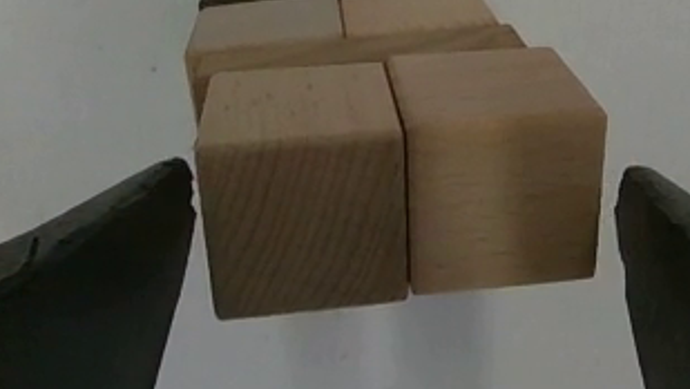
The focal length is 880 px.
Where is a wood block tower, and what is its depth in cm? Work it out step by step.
Position in the image: (400, 164)
Edge pixels: (196, 147), (596, 106)
Apparent span = √((596 − 196)² + (147 − 106)²) = 402 px
True span ≈ 5.8 cm
Depth = focal length × true span ÷ apparent span = 880 × 5.8 ÷ 402 = 12.7 cm
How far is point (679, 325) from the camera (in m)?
0.110
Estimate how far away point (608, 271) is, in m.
0.267
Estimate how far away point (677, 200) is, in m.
0.123
